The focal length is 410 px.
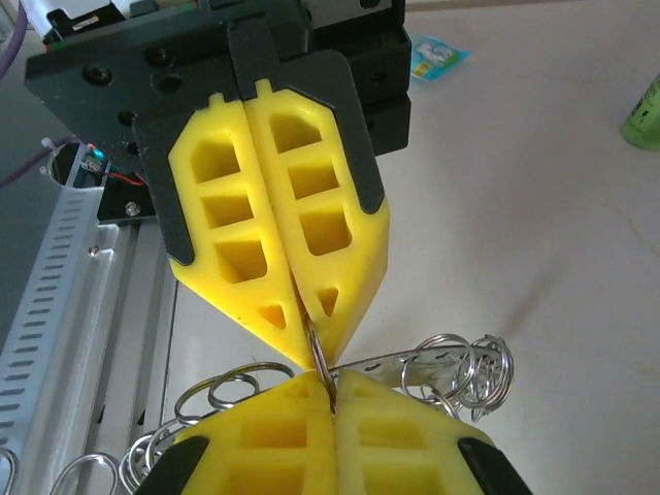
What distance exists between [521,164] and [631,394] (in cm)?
23.1

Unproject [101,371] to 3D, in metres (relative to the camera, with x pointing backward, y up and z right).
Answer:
(-0.303, -0.094, -0.171)

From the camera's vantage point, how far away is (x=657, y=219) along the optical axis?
0.37 meters

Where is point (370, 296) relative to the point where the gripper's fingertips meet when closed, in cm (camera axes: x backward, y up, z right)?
(-0.3, 2.2, 0.9)

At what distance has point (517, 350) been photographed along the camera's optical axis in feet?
0.99

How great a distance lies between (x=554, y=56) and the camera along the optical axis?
526 millimetres

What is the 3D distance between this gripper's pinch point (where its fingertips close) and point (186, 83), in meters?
0.08

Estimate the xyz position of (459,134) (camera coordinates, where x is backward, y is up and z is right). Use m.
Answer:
(-0.443, 0.124, 0.144)

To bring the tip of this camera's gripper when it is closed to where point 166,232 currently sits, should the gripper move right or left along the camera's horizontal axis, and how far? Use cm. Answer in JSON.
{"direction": "left", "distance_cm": 3.8}

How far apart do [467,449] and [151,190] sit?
8.2 cm

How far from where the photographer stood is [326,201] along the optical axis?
0.09m

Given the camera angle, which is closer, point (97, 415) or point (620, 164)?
point (97, 415)

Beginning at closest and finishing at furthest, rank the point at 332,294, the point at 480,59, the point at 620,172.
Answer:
1. the point at 332,294
2. the point at 620,172
3. the point at 480,59

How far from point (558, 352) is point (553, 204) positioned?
5.93 inches

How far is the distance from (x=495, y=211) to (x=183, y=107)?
34.2cm

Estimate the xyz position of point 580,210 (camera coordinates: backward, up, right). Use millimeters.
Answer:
(-378, 34, 237)

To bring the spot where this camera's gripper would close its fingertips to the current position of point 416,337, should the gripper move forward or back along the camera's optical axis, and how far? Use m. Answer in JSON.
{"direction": "forward", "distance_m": 0.218}

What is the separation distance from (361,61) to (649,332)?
0.33 meters

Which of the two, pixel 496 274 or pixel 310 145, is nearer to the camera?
pixel 310 145

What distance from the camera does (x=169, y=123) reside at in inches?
3.71

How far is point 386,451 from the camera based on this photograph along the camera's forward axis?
61mm

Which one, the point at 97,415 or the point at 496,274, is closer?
the point at 97,415

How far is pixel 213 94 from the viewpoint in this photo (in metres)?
0.10

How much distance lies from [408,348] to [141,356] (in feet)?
0.67

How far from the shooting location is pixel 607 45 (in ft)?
1.76

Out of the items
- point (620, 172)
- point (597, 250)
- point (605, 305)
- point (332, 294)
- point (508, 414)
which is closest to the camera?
point (332, 294)

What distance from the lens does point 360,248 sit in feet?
0.29
